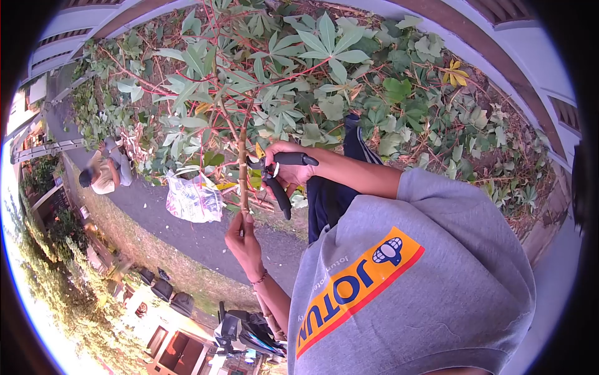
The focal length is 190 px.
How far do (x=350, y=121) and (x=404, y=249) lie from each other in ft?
3.675

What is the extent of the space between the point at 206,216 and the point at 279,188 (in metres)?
1.389

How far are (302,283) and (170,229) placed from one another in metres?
2.361

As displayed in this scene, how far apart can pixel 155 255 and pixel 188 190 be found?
243.7 centimetres

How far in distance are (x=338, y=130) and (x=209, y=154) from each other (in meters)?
0.822

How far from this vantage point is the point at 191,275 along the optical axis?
2.612m

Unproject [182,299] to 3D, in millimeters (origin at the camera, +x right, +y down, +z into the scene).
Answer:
(-2181, 2168, 2814)

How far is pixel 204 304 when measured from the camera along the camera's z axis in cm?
331.8

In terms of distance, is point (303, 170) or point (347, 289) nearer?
point (347, 289)

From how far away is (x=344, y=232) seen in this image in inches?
12.50

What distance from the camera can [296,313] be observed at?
0.287 meters

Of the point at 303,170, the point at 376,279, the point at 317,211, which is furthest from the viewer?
the point at 317,211

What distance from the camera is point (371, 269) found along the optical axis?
209mm

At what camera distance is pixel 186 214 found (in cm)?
150.3

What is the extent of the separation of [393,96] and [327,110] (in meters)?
0.418

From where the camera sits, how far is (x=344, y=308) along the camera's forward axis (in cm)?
19.0

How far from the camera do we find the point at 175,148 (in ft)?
1.822

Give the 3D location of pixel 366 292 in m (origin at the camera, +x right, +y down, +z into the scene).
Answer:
(0.083, 0.119, 0.187)

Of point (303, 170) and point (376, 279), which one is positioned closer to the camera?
point (376, 279)

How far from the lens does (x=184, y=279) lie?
9.421ft

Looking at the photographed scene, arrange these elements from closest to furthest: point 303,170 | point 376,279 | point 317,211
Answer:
1. point 376,279
2. point 303,170
3. point 317,211

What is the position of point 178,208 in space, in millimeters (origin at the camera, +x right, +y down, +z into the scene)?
(-1057, 177, 1507)

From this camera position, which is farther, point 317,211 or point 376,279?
point 317,211
